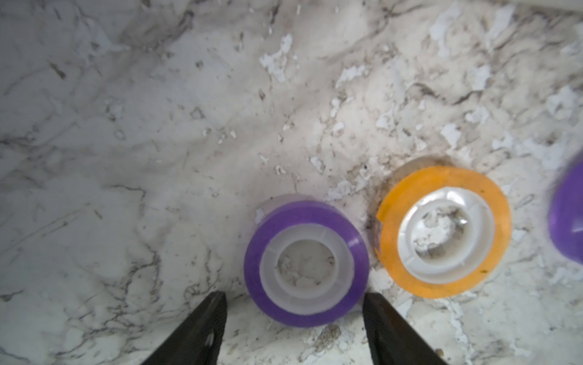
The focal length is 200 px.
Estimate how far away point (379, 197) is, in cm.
8.8
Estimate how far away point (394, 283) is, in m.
0.097
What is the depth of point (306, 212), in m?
0.082
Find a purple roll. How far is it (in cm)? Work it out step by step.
Position in the image: (306, 219)
Edges: (263, 219), (347, 311)
Size in the image = √((347 − 263)² + (311 − 219)²) = 125 px
Actual size ≈ 5.3 cm
Depth = focal length × actual size ÷ size in the image = 200 × 5.3 ÷ 125 = 8.5 cm
